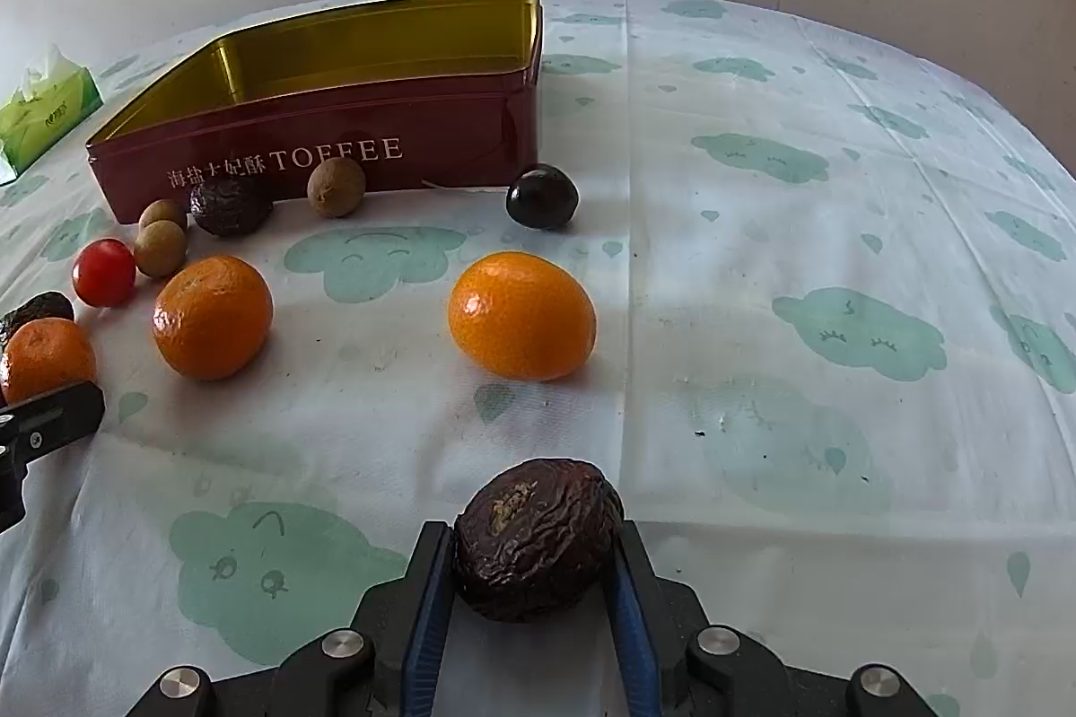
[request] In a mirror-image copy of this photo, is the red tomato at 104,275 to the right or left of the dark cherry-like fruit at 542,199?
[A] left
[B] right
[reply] B
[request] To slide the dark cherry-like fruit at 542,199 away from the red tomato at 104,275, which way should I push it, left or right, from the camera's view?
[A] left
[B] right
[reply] B
